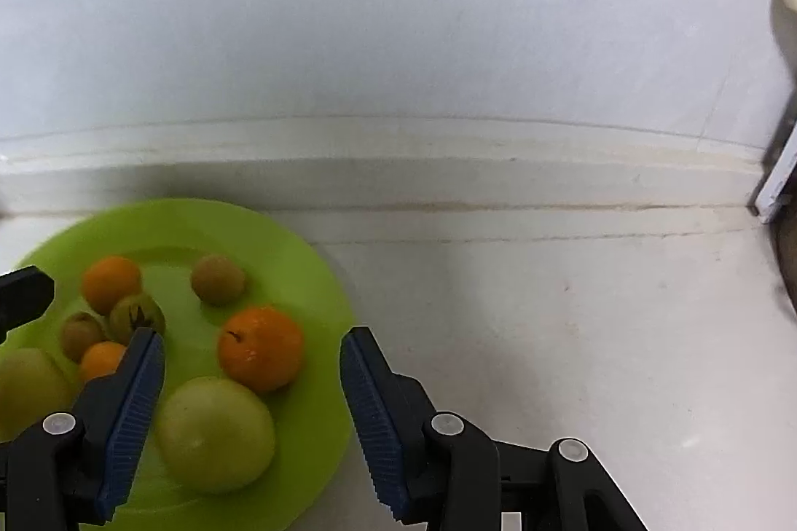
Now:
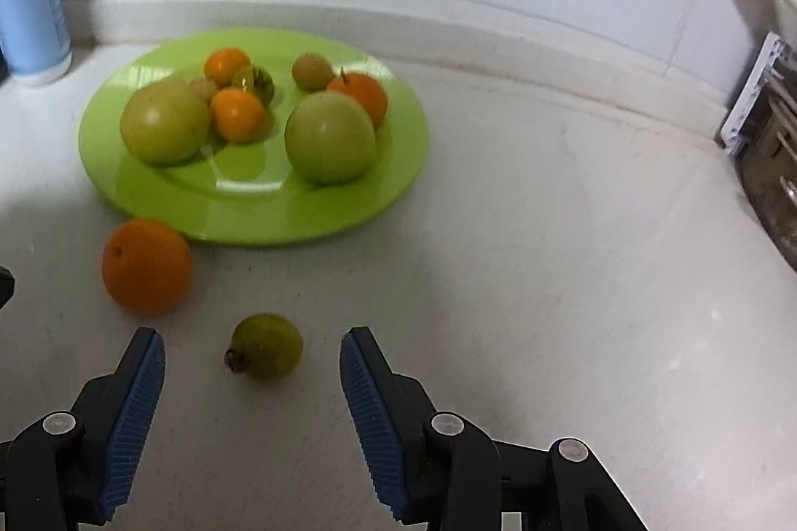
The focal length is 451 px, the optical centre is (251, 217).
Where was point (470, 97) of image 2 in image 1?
[442, 261]
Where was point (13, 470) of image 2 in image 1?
on the gripper
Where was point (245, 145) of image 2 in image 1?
hidden
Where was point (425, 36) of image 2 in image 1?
[379, 178]
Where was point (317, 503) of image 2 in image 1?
out of view
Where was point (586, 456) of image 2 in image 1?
on the gripper
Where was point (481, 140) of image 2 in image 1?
[449, 344]
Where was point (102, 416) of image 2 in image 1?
on the gripper
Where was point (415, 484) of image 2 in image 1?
on the gripper
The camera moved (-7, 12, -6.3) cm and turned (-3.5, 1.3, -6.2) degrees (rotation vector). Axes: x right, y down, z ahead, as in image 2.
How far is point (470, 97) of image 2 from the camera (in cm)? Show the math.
Same point in image 1: (442, 261)
Lens distortion: too large to triangulate
Depth by eye ≈ 32.5 cm
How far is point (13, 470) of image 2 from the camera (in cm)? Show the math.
Same point in image 1: it moves with the camera, so can't triangulate
Depth by eye ≈ 6.0 cm
